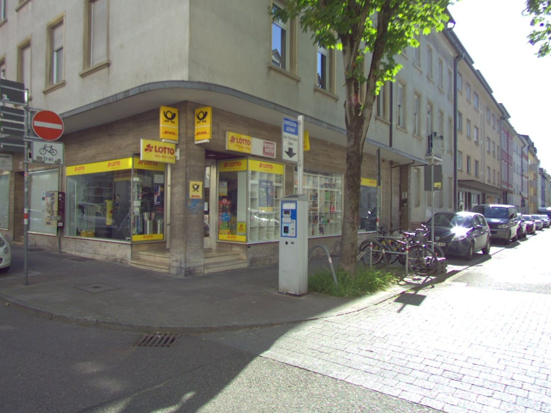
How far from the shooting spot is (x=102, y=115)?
9094 millimetres

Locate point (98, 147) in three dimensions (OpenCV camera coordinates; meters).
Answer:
(-4.73, -1.54, 9.89)

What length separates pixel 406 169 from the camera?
1928cm

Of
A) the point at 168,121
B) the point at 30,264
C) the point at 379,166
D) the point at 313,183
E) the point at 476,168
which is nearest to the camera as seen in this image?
the point at 168,121

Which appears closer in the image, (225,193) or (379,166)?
(225,193)

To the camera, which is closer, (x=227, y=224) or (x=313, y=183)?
(x=227, y=224)

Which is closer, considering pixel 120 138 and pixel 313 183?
pixel 120 138

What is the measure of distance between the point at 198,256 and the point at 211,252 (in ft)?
3.96

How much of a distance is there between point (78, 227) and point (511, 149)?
56023mm

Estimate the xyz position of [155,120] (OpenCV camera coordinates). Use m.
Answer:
(-2.72, -1.89, 8.50)

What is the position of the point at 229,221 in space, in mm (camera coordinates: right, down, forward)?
(-1181, 368, 9745)

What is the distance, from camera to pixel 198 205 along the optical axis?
811cm

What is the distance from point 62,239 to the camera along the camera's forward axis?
10988mm

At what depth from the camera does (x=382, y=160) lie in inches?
651

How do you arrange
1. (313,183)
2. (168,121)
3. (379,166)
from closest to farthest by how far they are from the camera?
(168,121), (313,183), (379,166)

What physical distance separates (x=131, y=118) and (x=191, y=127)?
2063mm

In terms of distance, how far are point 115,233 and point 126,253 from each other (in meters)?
1.44

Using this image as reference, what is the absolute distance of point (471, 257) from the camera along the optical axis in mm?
13137

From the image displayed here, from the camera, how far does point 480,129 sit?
35460 mm

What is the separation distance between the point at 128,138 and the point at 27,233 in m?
6.66

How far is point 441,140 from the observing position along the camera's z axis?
23.0 metres

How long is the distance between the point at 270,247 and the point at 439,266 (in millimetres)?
3917

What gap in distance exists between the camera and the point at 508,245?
62.5ft
